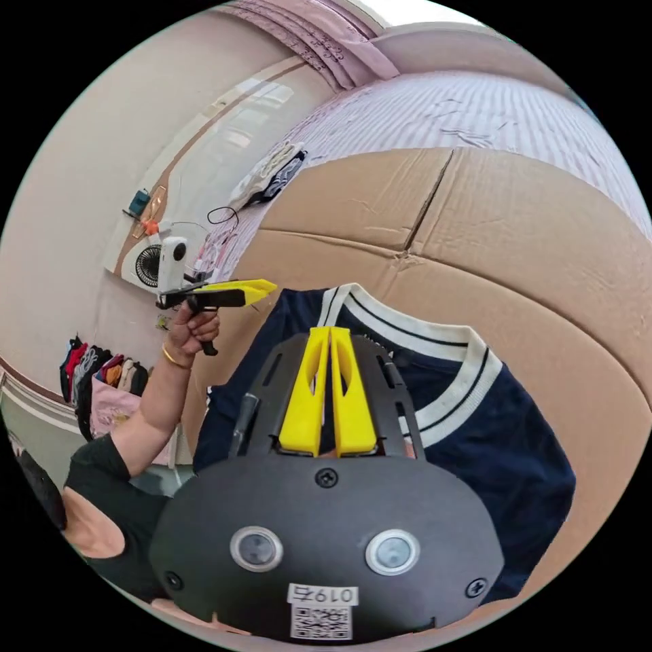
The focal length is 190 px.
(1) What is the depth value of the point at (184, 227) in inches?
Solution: 48.4 inches
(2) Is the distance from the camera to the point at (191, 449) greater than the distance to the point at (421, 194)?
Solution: yes
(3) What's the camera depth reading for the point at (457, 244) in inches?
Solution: 10.9 inches
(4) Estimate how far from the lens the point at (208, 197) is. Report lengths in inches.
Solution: 48.7 inches
